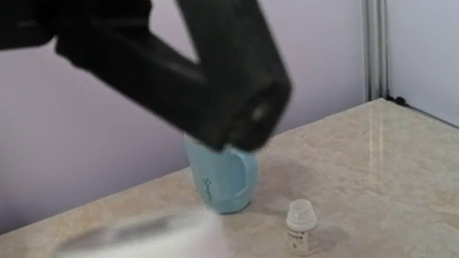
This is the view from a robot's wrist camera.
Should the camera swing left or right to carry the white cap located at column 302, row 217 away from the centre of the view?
left

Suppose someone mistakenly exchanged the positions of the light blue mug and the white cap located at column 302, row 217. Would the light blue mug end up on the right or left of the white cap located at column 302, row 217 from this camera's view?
right

